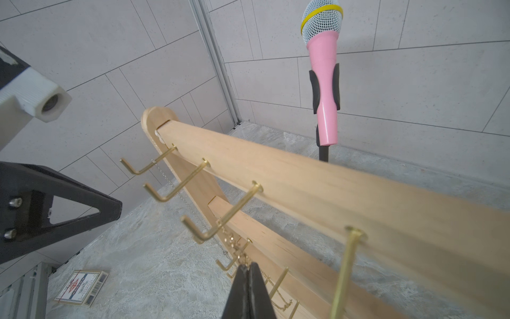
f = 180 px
Zoomed in at the bottom of this image and scrolling up, which of the pink microphone at (323, 16) or the hook at (204, 163) comes into view first? Answer: The hook.
If the robot clears objects from left to right in the image, which does it pick first, the hook at (204, 163) or the pink microphone at (323, 16)? Answer: The hook.
If paper is unrolled rightward across the image from beyond both, which of the hook at (204, 163) or the pink microphone at (323, 16) vanishes under it second? Answer: The pink microphone.
A shout from the camera bounces off each object. Which of the pink microphone at (323, 16) or the hook at (204, 163) sends its echo back quicker? Answer: The hook.
